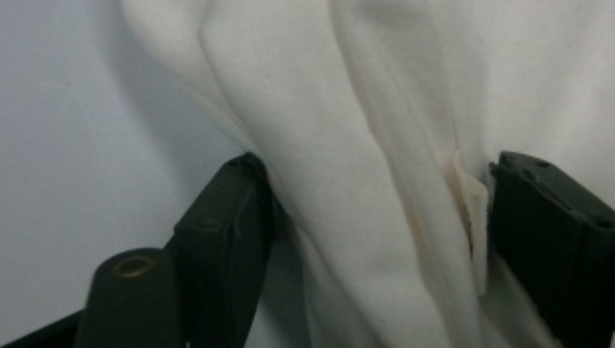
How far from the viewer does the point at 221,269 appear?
66 millimetres

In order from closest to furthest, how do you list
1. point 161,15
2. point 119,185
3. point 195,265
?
point 195,265 < point 161,15 < point 119,185

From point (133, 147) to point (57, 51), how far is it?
0.109 ft

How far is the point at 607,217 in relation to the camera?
0.211 feet

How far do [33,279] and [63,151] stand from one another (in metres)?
0.030

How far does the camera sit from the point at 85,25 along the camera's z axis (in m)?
0.120

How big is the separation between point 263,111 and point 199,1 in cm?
3.4

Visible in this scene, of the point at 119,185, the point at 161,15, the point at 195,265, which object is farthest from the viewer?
the point at 119,185

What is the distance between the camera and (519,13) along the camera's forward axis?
104mm

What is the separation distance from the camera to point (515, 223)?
0.268ft

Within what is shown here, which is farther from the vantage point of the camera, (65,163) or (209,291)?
(65,163)

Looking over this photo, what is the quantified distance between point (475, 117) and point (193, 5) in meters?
0.067

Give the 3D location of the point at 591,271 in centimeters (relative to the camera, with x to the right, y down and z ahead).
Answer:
(4.4, 1.5, 6.3)

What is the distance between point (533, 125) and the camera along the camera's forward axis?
99 mm

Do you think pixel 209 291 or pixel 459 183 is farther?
pixel 459 183

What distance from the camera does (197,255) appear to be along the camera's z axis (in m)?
0.066

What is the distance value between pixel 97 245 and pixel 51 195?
0.017 meters

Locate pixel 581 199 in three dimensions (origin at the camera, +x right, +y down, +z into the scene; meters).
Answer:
(0.047, 0.004, 0.070)

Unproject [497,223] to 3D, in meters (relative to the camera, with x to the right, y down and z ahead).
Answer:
(0.040, 0.010, 0.088)

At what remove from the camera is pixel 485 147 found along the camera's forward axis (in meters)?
0.098

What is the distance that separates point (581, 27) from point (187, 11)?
0.093 metres

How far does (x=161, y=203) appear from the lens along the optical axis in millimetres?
110

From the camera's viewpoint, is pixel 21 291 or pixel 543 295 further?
pixel 21 291
